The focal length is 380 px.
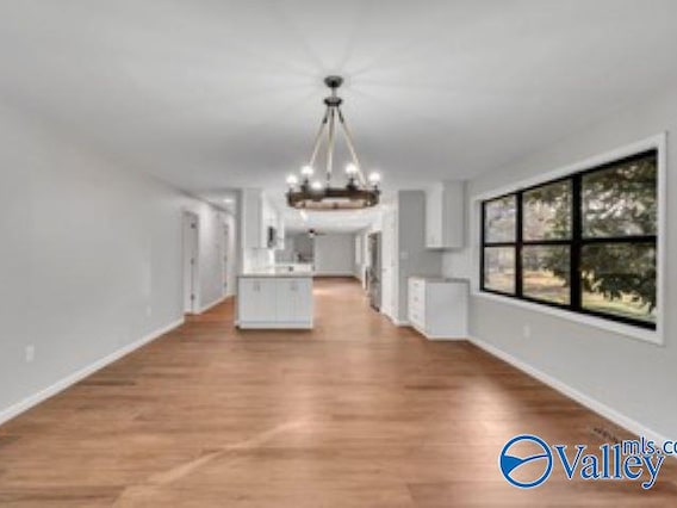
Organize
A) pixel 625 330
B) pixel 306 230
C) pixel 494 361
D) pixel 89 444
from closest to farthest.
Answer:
pixel 89 444, pixel 625 330, pixel 494 361, pixel 306 230

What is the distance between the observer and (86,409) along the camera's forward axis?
300 cm

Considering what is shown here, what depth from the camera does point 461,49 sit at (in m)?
2.11

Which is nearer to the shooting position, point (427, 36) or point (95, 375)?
point (427, 36)

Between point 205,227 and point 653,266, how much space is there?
7.22 metres

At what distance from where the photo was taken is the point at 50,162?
126 inches

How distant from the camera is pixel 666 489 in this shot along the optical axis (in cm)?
220

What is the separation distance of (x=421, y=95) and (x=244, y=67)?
4.01 ft

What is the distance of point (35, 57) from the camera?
6.89 ft

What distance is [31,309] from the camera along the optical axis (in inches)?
118

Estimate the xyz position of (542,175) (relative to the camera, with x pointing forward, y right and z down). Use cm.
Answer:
(402, 210, -80)

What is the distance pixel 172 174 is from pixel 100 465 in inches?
152

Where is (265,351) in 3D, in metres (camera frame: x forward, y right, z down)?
(4.88, -0.95, 1.25)

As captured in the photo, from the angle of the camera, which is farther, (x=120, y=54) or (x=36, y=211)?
(x=36, y=211)

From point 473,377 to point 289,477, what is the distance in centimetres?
246

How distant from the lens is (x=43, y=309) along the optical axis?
3146 millimetres

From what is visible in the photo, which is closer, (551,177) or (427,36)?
(427,36)

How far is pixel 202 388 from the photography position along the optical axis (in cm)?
355

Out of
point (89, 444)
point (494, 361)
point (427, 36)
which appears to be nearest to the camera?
point (427, 36)

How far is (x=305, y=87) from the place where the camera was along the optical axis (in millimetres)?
2550

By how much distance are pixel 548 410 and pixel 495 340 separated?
1.81 m

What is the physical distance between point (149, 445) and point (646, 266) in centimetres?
374

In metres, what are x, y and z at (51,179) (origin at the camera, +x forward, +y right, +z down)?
(3.23, -2.50, -0.65)
